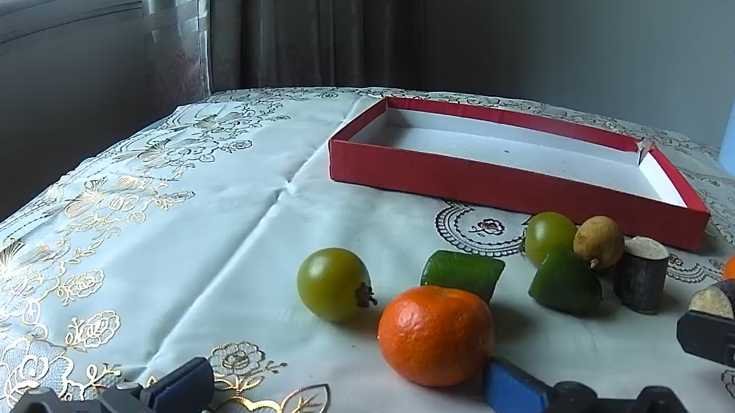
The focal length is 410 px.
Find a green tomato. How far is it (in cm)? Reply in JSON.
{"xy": [334, 288], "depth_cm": 17.5}
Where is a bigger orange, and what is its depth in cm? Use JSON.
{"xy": [435, 332], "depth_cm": 13.7}
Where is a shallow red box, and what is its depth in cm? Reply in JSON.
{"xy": [474, 137], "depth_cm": 41.3}
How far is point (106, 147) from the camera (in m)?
0.72
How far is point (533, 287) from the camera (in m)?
0.19
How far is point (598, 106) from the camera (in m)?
0.99
